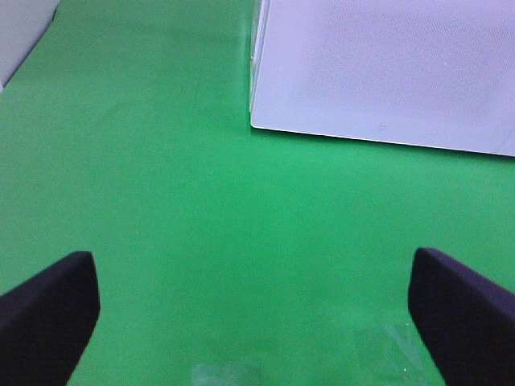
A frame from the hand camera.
1. How far ahead of your fingertips is the microwave seen at (386, 72), counting only the way the gripper faces? (Unit: millimeters) Answer in JSON.
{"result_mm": 227}
2. In the robot's wrist image, does the tool tip move up or down to aim at the microwave seen at (386, 72)? Answer in JSON.
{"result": "up"}
3. Relative to where the hand is now, is the microwave seen at (386, 72) left or right? Answer in JSON.
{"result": "right"}
